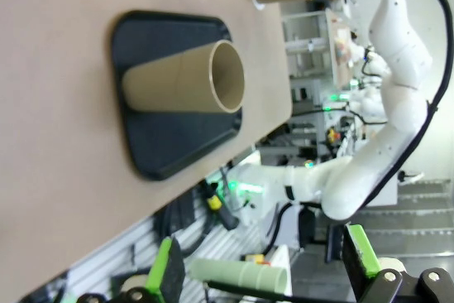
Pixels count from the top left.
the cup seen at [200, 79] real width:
7.3 centimetres
